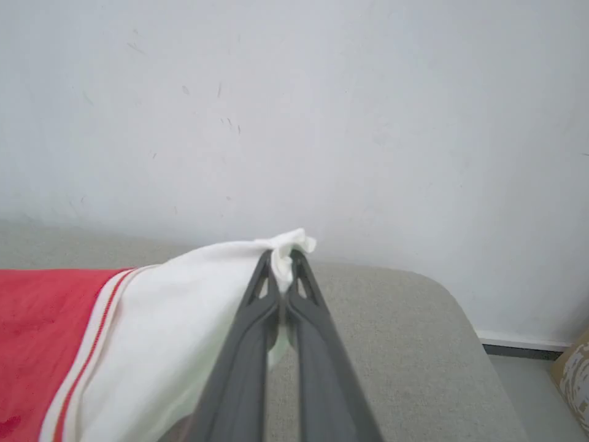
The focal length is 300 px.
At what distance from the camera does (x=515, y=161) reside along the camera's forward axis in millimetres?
570

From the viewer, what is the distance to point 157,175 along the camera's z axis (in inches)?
25.08

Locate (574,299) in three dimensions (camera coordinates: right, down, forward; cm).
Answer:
(68.5, 19.3, 73.8)

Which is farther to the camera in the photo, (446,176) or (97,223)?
(97,223)

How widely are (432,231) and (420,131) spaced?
0.228m

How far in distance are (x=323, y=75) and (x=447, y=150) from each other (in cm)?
26.7

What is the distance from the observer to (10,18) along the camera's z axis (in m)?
0.490

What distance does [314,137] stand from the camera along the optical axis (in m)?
0.571

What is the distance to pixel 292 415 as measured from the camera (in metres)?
0.317

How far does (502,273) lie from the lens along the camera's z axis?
71.0cm

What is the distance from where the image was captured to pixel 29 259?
481 millimetres

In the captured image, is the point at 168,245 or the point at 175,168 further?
the point at 175,168

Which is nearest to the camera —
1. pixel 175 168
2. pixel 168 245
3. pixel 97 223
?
pixel 168 245

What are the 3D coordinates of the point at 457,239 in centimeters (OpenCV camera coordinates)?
(35.5, 4.0, 67.0)

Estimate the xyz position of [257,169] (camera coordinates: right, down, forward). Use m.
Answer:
(-0.075, -0.105, 0.613)

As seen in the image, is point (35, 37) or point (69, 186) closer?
point (35, 37)

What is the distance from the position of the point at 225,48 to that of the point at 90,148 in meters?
0.361

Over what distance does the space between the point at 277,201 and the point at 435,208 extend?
0.329 m

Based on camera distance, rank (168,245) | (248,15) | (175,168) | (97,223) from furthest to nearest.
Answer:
(97,223)
(175,168)
(168,245)
(248,15)

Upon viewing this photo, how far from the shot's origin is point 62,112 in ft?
1.886

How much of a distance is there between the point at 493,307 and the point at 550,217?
266mm

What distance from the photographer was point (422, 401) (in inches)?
13.87

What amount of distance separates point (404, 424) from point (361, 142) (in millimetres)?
441
